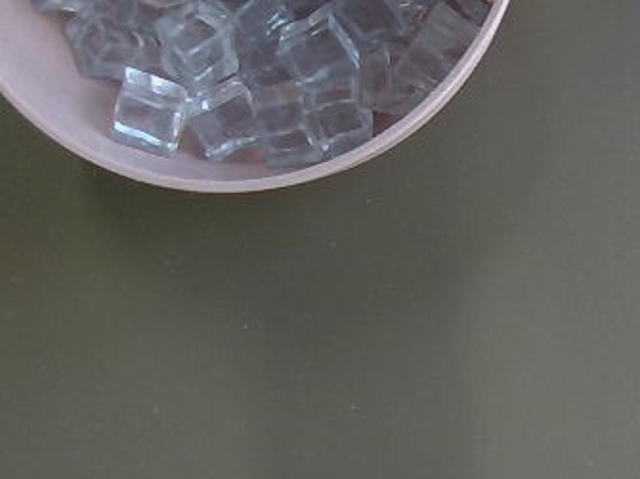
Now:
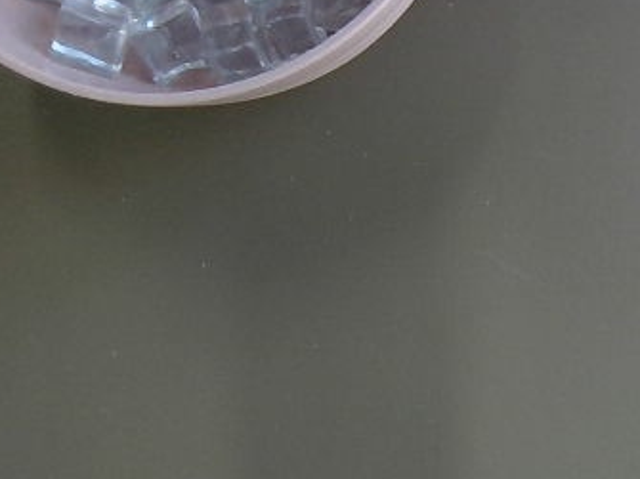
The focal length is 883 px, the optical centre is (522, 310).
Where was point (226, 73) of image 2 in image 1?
[275, 151]
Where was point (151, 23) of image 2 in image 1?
[206, 105]
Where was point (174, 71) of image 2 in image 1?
[225, 146]
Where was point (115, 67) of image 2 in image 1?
[171, 145]
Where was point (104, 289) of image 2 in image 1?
[146, 348]
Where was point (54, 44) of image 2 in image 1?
[114, 123]
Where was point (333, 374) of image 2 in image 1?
[367, 435]
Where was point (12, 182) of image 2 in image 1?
[58, 243]
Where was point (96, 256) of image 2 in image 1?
[139, 316]
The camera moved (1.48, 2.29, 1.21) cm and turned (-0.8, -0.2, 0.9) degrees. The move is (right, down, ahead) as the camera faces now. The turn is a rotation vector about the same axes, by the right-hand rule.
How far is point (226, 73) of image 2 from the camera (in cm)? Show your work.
Same point in image 1: (275, 151)
Lens distortion: small
Corrected for the turn = (275, 151) rotated by (0.8, 0.2, -0.9) degrees = (275, 142)
Disparity in y = 142 - 73 = 69 px
Pixels from centre = 142 - 310 = -168 px
Depth = (focal length × move down - pixels from centre × move ahead) / disparity = (883 × 2.29 - (-168) × 1.21) / 69 = (2022.07 - (-203.28)) / 69 = 2225.35 / 69 = 32.3 cm
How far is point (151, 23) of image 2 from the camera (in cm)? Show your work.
Same point in image 1: (206, 105)
Lens distortion: small
Corrected for the turn = (206, 105) rotated by (0.8, 0.2, -0.9) degrees = (205, 97)
Disparity in y = 97 - 23 = 74 px
Pixels from centre = 97 - 310 = -213 px
Depth = (focal length × move down - pixels from centre × move ahead) / disparity = (883 × 2.29 - (-213) × 1.21) / 74 = (2022.07 - (-257.73)) / 74 = 2279.8 / 74 = 30.8 cm
